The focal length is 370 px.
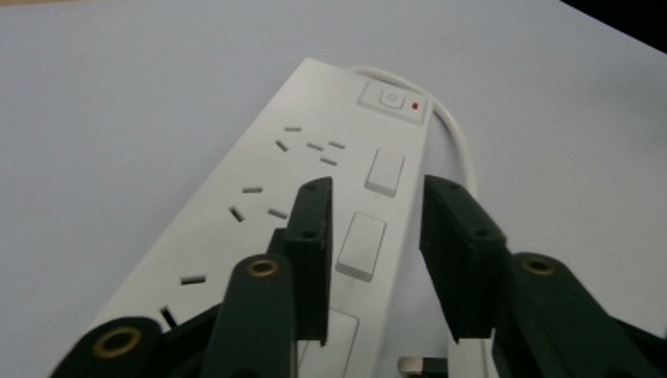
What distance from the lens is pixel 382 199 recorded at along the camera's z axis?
162mm

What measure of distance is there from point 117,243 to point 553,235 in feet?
0.700

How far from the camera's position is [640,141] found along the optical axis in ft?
0.915

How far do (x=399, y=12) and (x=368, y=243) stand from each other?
296mm

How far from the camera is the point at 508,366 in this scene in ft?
0.217

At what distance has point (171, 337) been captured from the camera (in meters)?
0.064

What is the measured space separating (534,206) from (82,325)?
22.3 centimetres

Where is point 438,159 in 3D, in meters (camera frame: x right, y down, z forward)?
(0.064, -0.018, 0.224)

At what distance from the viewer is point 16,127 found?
0.186m

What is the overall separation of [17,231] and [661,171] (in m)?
0.375

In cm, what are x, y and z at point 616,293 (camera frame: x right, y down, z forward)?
(14.0, 5.2, 18.0)

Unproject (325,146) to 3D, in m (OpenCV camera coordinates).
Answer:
(-0.004, -0.020, 0.178)

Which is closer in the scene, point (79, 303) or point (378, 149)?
point (79, 303)

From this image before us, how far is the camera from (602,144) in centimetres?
26.6

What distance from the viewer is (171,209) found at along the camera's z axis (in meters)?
0.169

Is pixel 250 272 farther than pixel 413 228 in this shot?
No

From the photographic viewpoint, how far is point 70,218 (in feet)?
0.518

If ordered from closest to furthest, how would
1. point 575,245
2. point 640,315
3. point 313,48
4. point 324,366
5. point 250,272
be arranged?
point 250,272
point 324,366
point 640,315
point 575,245
point 313,48

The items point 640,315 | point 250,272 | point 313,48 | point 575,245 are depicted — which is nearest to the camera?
point 250,272

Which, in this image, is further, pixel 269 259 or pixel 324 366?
pixel 324 366

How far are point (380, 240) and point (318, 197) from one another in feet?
0.195

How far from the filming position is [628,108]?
0.311 m

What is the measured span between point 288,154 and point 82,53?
0.166m
